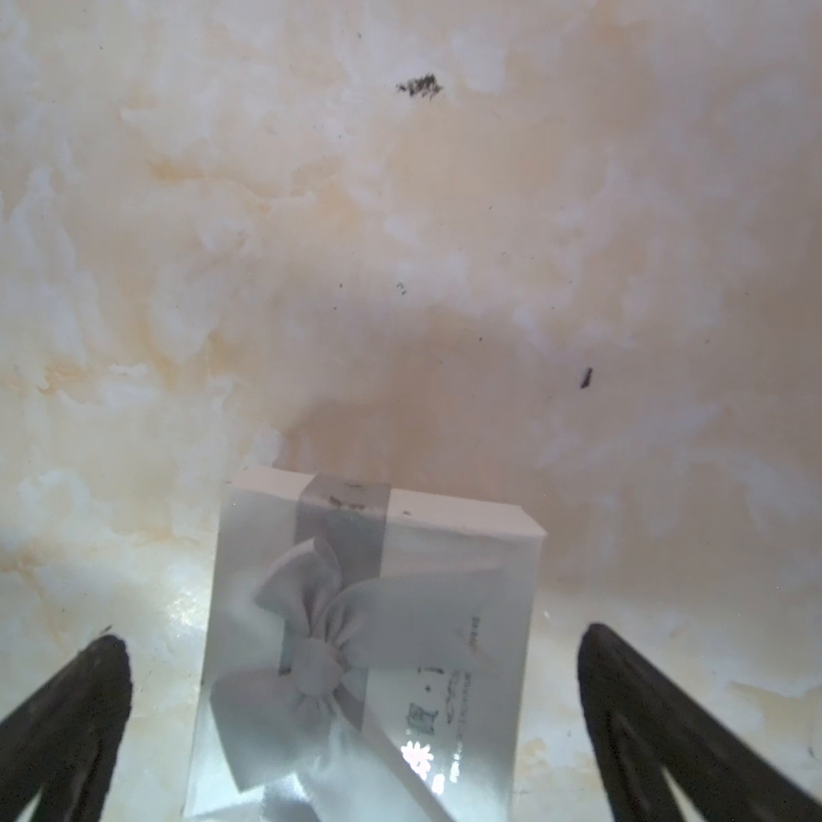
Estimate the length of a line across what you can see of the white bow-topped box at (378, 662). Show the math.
Real size ≈ 6.9 cm
Opposite edges: (206, 641), (523, 681)
Size in the image = sqrt((523 - 206)^2 + (681 - 641)^2) = 320 px
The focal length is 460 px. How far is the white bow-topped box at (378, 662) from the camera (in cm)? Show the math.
Depth = focal length * real size / size in the image = 460 * 6.9 / 320 = 9.9 cm
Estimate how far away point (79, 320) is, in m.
0.153
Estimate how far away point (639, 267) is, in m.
0.136
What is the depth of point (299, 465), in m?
0.144
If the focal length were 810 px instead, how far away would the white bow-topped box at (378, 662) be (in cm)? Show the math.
Depth = focal length * real size / size in the image = 810 * 6.9 / 320 = 17.5 cm
